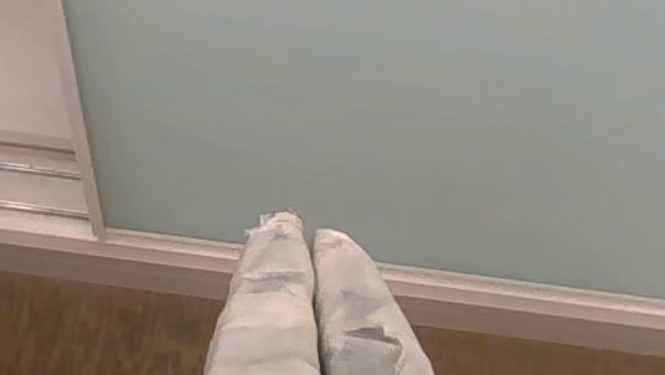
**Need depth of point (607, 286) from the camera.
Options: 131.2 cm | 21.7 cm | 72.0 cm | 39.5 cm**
72.0 cm

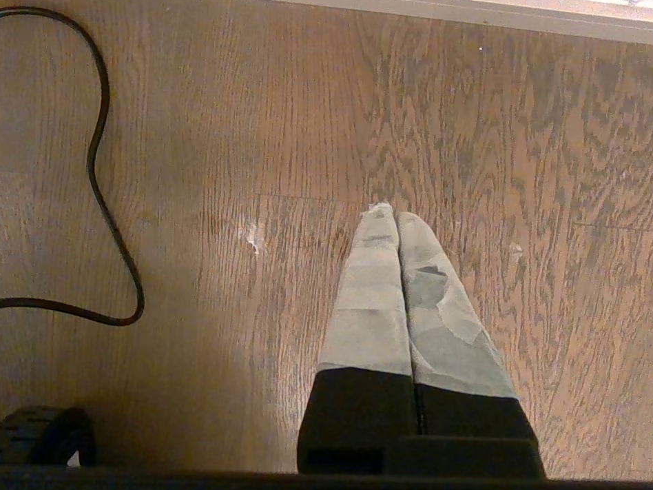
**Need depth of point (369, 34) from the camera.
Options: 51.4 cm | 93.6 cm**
51.4 cm

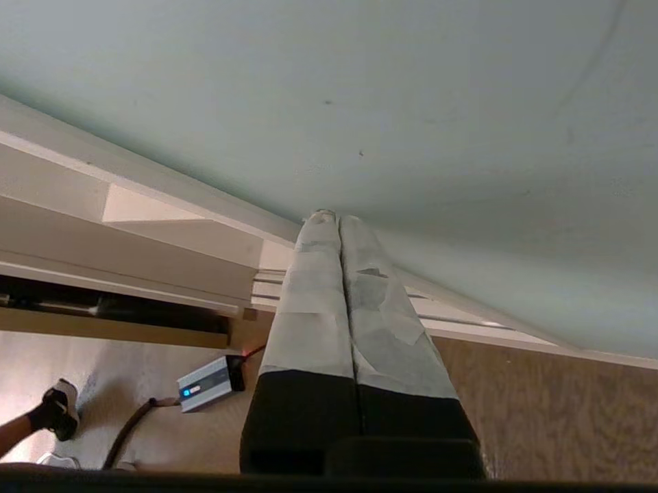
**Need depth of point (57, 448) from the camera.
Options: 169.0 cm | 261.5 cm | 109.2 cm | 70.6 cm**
169.0 cm

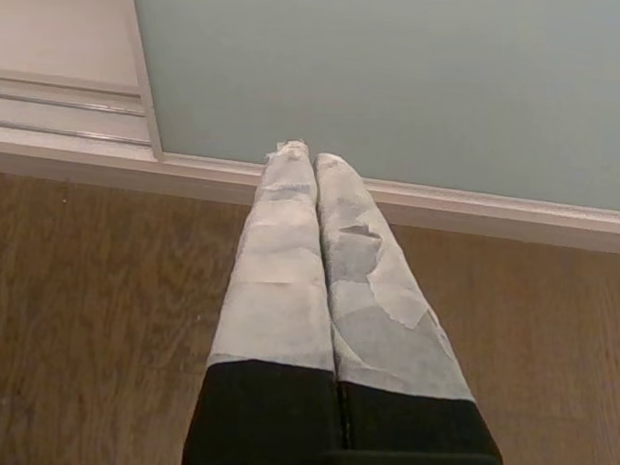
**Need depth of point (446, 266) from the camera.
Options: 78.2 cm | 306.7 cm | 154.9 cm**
78.2 cm

